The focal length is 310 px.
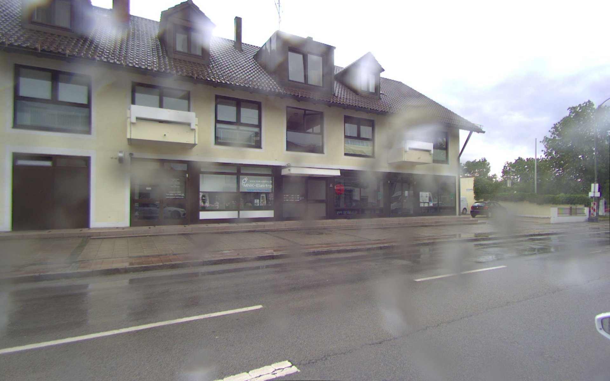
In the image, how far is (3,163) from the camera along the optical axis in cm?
1050

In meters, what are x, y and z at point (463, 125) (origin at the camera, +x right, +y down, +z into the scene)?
(10.54, -4.35, 21.08)

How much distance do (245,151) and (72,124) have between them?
21.5 ft

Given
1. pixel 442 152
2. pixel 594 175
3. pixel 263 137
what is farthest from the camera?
pixel 594 175

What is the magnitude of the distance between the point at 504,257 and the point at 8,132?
15.8 m

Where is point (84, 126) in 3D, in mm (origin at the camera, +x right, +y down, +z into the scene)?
(-8282, -2361, 11651)

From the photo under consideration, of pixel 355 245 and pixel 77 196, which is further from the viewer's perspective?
pixel 77 196

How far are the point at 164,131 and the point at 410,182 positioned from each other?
14.6 meters

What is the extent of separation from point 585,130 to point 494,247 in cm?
3215

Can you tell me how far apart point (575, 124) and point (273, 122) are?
31468mm

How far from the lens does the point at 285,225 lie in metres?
13.8

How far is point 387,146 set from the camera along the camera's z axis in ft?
61.0

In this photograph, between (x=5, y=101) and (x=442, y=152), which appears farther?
(x=442, y=152)

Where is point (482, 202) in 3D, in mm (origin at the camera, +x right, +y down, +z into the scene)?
(15707, 814, 28090)

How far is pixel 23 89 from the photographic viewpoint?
10.9m

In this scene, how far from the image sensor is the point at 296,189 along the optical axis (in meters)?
15.8

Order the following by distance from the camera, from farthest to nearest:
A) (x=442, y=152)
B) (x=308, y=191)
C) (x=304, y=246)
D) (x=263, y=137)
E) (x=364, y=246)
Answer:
(x=442, y=152)
(x=308, y=191)
(x=263, y=137)
(x=364, y=246)
(x=304, y=246)

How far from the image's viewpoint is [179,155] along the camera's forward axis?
1317cm

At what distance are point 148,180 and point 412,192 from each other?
16639 mm

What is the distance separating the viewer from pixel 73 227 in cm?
1135

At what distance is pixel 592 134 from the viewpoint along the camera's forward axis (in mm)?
30438

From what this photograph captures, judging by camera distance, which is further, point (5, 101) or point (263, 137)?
point (263, 137)

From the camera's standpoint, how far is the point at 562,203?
87.1 feet
